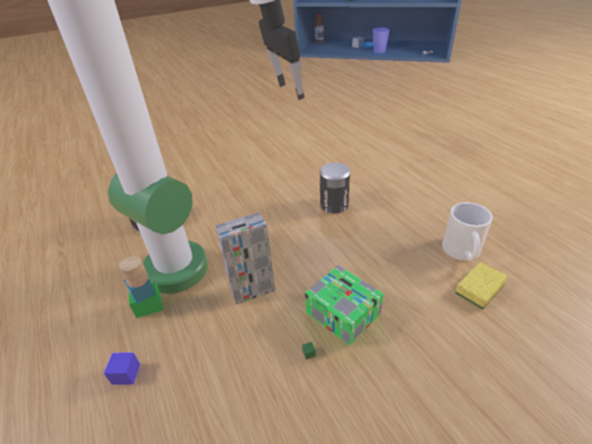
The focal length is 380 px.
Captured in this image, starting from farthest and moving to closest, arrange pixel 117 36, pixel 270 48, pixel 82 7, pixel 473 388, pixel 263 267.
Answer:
pixel 270 48, pixel 263 267, pixel 473 388, pixel 117 36, pixel 82 7

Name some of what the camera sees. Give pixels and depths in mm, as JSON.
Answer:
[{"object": "cylinder", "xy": [133, 271], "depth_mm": 675}, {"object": "mug", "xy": [465, 234], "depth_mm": 775}, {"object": "cube", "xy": [122, 368], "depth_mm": 622}, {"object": "box", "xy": [247, 256], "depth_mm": 694}]

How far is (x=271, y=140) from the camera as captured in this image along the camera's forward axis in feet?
4.237

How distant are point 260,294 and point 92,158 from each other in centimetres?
84.9

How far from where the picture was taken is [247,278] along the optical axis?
727 millimetres

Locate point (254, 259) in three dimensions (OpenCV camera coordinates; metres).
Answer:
(-0.076, 0.069, 0.705)

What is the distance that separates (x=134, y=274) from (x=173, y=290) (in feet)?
0.384

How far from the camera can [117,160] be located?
2.043 feet

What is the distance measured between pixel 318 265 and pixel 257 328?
0.197m

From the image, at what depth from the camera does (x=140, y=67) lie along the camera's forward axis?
2.004 meters

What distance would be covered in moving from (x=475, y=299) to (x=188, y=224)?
672 mm

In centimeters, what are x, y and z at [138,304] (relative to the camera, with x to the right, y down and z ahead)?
(-29.8, 15.7, 72.5)

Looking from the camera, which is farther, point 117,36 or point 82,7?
point 117,36

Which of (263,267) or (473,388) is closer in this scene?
(473,388)

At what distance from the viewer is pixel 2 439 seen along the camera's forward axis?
582mm

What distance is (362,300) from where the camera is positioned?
2.210 ft

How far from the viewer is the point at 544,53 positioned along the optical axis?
6.041 feet

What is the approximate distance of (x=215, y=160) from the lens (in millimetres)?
1205
